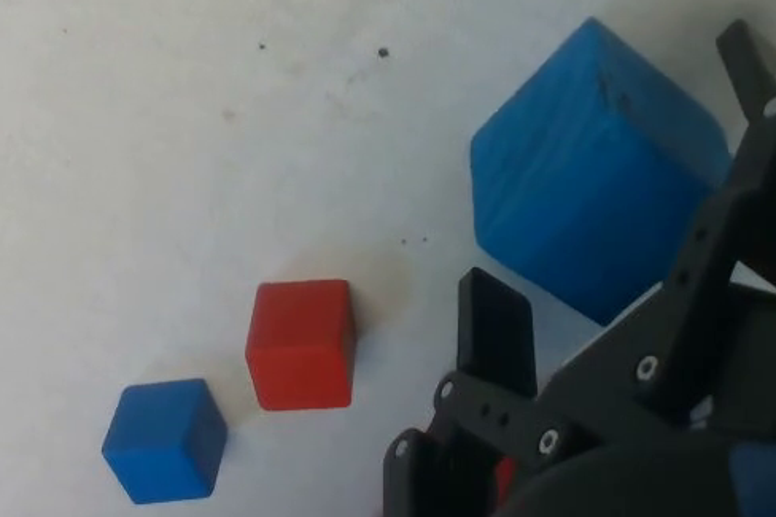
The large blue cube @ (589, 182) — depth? 22 cm
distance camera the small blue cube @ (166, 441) 32 cm
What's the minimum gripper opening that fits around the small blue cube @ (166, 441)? 4 cm
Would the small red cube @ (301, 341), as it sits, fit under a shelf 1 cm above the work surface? no
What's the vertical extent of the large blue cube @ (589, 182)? 5 cm
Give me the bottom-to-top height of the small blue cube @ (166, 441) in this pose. 3 cm
